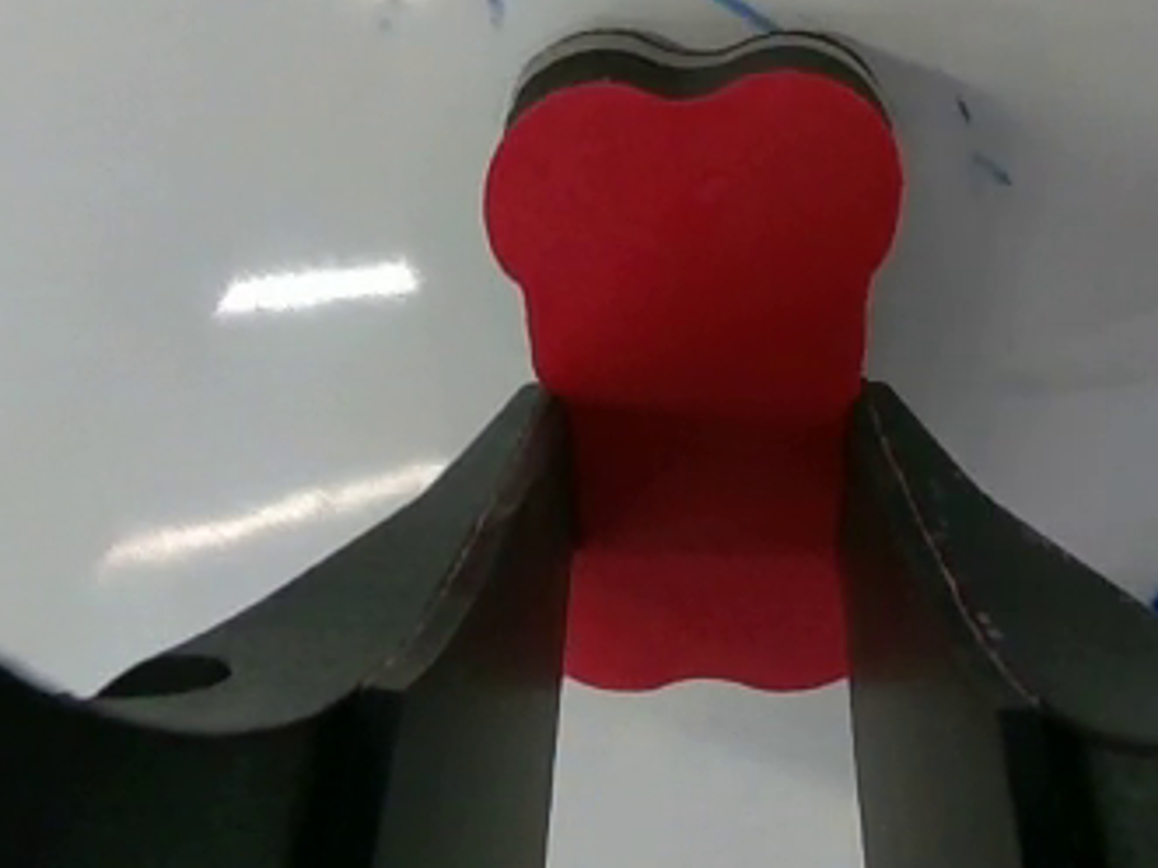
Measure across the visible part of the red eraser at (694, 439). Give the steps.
Real span ≈ 6.7 cm
Edges: (694, 57), (694, 677)
Apparent span = 677 − 57 = 620 px
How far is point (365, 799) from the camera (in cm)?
6.1
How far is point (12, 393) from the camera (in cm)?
16.9
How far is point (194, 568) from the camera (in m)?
0.177
